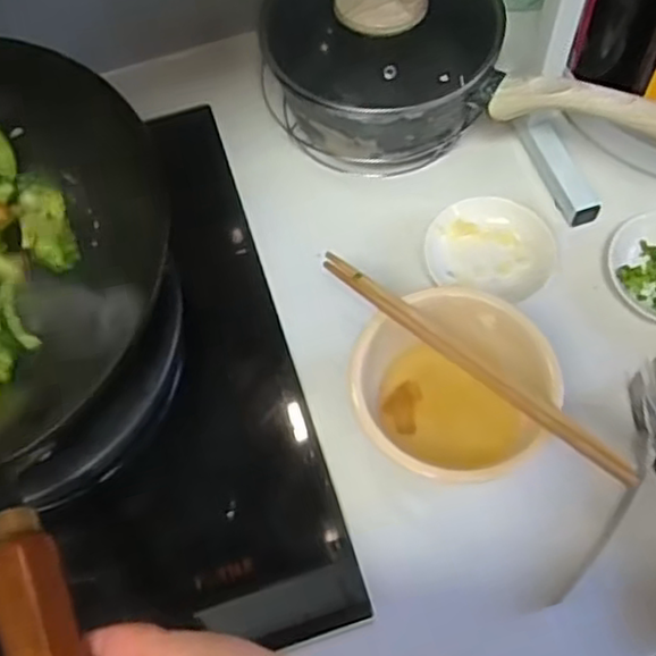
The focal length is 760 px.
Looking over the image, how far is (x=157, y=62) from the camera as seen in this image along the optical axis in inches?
26.49

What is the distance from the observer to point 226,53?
2.236 ft

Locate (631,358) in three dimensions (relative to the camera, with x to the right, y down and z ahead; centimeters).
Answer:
(21.8, 2.0, 55.6)

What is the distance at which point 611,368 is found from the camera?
21.98 inches

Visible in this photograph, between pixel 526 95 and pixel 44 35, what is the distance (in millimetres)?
404

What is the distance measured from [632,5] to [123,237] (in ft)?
1.346

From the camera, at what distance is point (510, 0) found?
68.8 centimetres

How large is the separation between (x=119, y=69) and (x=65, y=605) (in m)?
0.479

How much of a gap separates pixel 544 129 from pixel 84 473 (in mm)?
437

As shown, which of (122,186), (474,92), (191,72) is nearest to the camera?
(122,186)

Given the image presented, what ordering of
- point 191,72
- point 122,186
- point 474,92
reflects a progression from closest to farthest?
1. point 122,186
2. point 474,92
3. point 191,72

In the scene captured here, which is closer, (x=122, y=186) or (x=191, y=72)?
(x=122, y=186)

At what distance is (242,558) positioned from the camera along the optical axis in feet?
1.689

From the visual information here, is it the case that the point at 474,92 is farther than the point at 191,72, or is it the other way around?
the point at 191,72

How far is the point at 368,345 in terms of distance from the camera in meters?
0.515

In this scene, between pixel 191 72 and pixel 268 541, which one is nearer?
pixel 268 541

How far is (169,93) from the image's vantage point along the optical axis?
2.219 feet

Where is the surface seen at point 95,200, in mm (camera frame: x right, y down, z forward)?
(-161, -89, 522)

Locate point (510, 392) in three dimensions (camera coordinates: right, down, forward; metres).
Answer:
(0.113, 0.039, 0.481)

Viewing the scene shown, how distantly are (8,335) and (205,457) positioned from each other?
156mm

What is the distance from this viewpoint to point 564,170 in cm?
60.3

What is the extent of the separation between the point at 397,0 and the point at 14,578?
43.9 cm

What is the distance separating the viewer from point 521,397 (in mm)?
478
